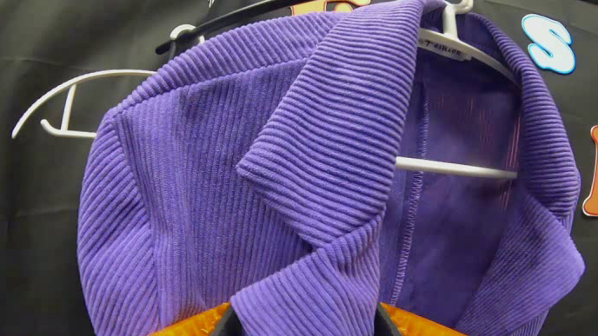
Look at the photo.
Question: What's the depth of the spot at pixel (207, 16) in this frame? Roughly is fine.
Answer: around 86 centimeters

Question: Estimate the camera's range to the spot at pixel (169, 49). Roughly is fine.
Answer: around 34 centimeters

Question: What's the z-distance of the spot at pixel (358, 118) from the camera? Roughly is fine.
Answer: around 11 centimeters

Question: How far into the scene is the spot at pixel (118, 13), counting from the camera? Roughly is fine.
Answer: around 57 centimeters

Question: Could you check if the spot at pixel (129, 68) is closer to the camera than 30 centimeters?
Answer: nope

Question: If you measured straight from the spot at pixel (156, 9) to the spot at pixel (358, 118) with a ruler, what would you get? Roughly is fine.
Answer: around 96 centimeters

